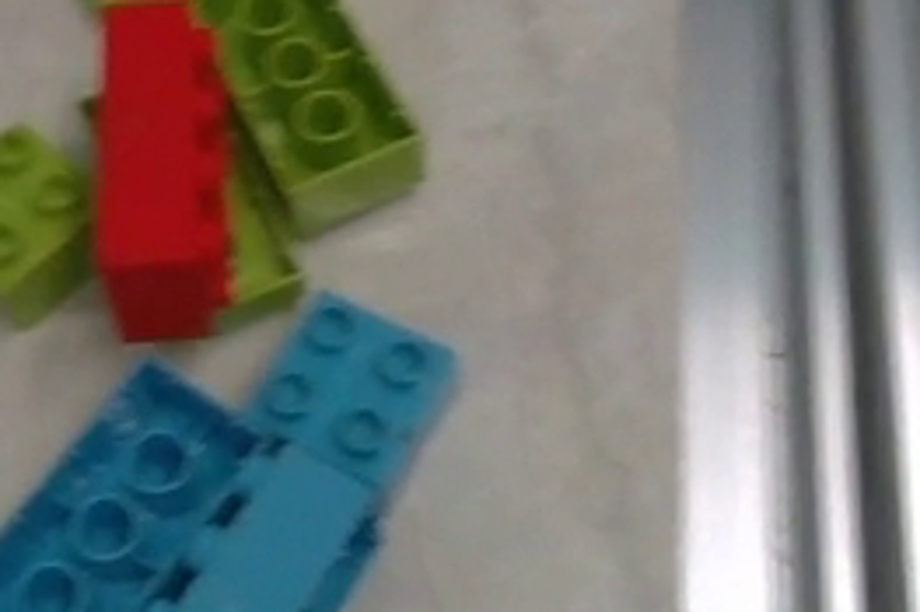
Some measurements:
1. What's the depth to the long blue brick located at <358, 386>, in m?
0.267 m.
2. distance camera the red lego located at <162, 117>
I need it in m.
0.269 m.
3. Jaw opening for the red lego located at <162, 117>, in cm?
2.4 cm.
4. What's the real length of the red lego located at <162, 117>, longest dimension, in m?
0.069 m.
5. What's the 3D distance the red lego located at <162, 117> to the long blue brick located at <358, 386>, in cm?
6.5 cm.
